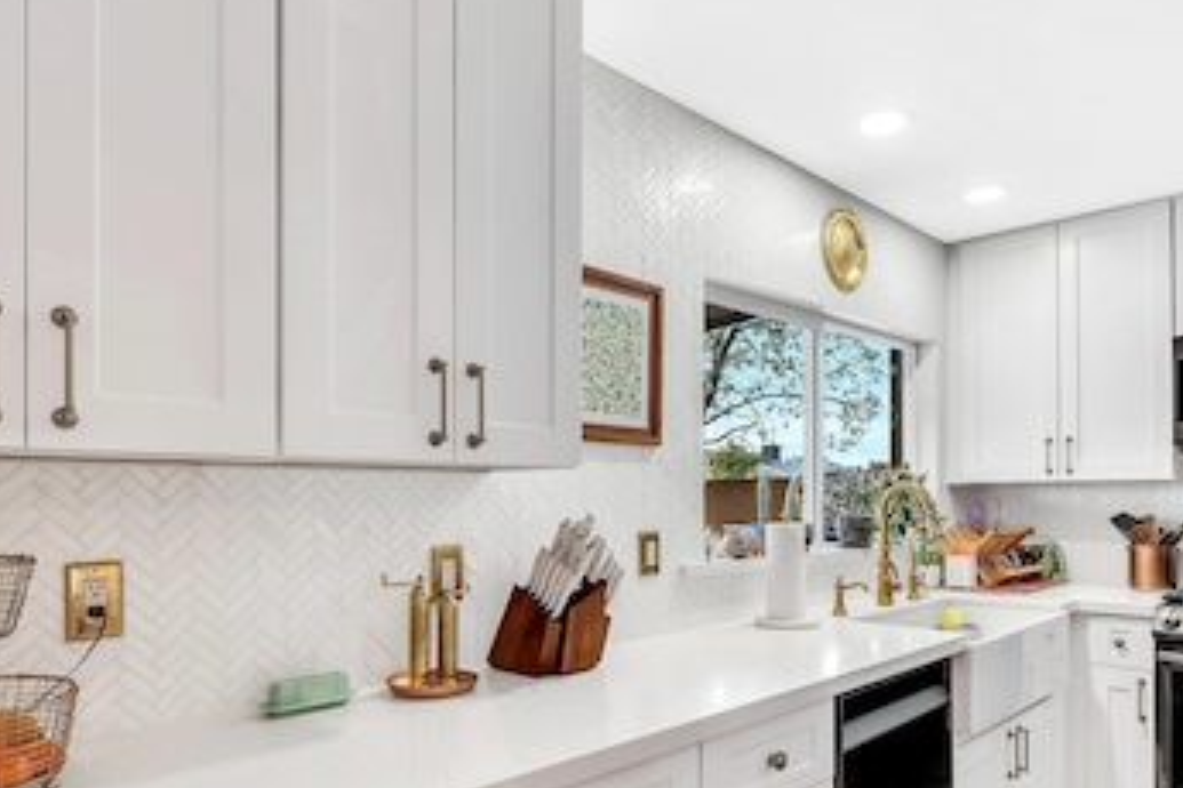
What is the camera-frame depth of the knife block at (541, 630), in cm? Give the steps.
Opposite edges: (496, 630), (609, 630)
Real size across the view ~ 25.7 cm
Size in pixels = 609 - 496 = 113 px
Focal length ~ 890 px
Depth = focal length * real size / size in pixels = 890 * 25.7 / 113 = 202.4 cm
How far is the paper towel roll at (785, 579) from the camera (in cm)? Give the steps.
Opposite edges: (785, 521), (784, 624)
Real size across the view ~ 32.5 cm
Size in pixels = sqrt((785 - 784)**2 + (624 - 521)**2) = 103 px
Depth = focal length * real size / size in pixels = 890 * 32.5 / 103 = 280.8 cm
